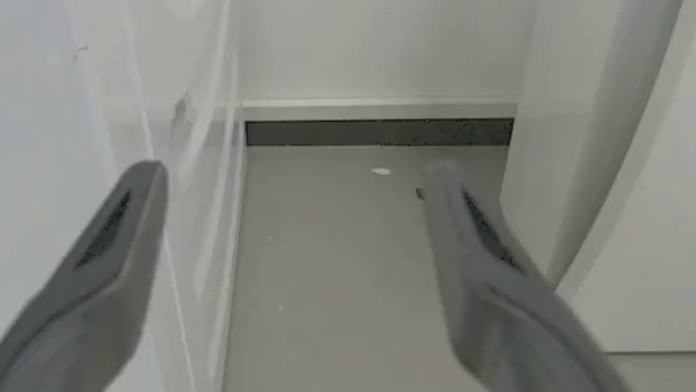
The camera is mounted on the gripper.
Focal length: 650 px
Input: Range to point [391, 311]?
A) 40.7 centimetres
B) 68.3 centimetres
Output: B) 68.3 centimetres
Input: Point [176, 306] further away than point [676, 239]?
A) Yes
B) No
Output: B) No
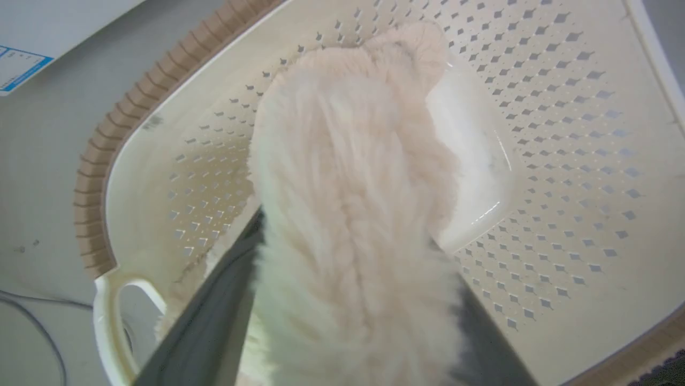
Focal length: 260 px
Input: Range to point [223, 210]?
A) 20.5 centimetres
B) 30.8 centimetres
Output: A) 20.5 centimetres
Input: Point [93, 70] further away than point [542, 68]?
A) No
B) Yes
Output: B) Yes
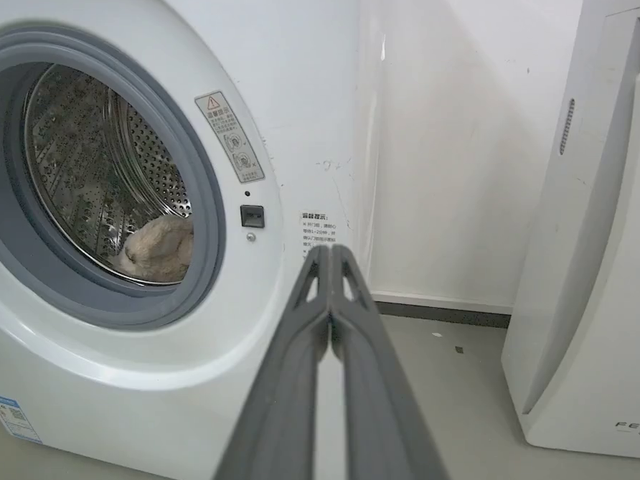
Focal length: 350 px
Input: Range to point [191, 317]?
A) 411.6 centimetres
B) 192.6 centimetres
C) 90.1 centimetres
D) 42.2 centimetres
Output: D) 42.2 centimetres
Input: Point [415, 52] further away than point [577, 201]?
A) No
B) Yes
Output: B) Yes
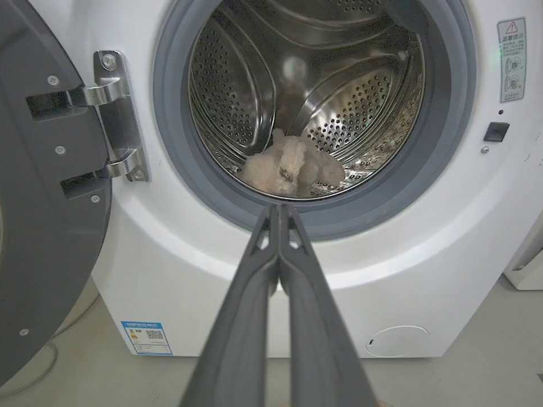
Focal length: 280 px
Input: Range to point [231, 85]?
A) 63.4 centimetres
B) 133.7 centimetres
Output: A) 63.4 centimetres
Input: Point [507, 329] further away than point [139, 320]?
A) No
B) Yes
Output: B) Yes
